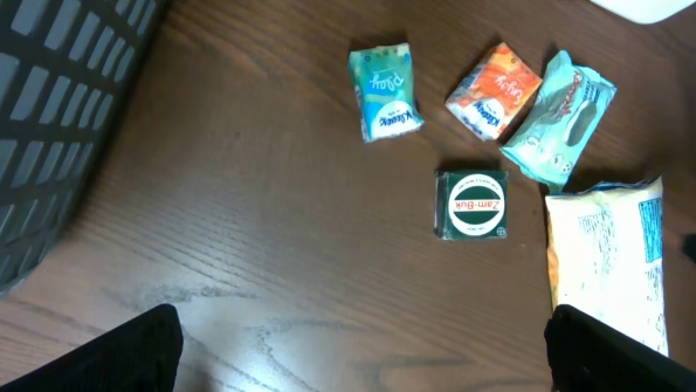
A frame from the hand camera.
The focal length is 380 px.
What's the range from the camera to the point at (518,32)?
In this image, the depth of the point at (518,32) is roughly 14.2 inches.
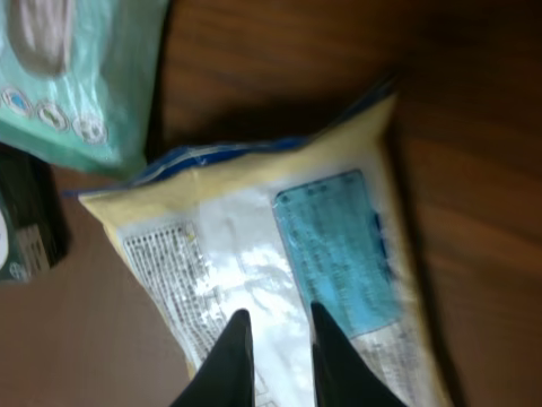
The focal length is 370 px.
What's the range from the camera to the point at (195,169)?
In this image, the depth of the point at (195,169) is roughly 5.4 inches.
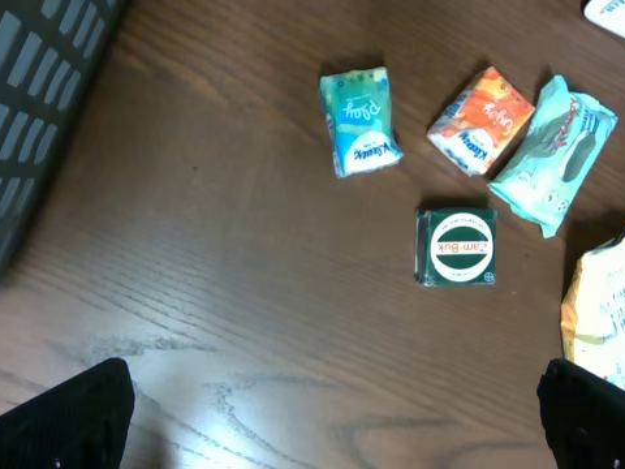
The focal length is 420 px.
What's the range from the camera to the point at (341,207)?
In this image, the depth of the point at (341,207) is roughly 13.7 inches.
